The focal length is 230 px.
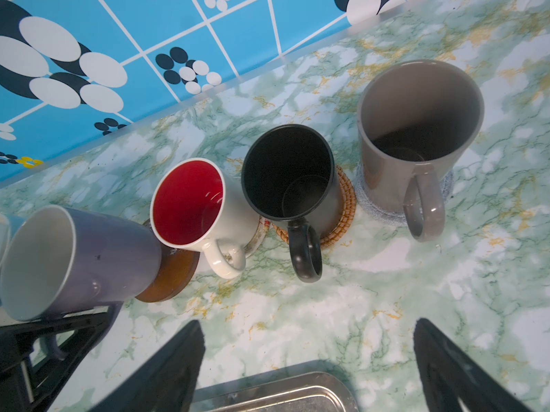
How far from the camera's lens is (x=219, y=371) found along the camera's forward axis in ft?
0.881

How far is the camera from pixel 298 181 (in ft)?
0.912

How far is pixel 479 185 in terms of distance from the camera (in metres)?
0.215

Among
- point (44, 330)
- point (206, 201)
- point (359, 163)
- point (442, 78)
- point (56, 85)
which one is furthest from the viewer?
point (56, 85)

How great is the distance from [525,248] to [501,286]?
4.2 centimetres

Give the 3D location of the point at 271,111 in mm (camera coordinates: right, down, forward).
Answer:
(-2, -132, 343)

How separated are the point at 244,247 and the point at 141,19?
323 millimetres

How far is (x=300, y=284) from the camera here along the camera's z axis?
260mm

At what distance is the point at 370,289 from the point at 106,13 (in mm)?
457

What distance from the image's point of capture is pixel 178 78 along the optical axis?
0.415 meters

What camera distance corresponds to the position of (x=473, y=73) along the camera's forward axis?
0.247 metres

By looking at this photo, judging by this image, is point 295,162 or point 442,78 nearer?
point 442,78

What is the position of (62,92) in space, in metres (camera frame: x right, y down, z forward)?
(-0.334, -0.170, 0.418)

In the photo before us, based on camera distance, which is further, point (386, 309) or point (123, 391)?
point (386, 309)

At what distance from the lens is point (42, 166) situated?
512mm

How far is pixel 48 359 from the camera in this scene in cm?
21.5

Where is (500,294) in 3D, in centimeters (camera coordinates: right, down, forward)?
(20.9, 7.8, 18.7)

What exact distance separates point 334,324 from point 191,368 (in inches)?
7.16

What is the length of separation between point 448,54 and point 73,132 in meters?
0.638

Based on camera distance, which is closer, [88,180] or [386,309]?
[386,309]

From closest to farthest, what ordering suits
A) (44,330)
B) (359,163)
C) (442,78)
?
(442,78) < (44,330) < (359,163)

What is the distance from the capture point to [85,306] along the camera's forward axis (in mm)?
234

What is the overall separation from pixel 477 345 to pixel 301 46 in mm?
444
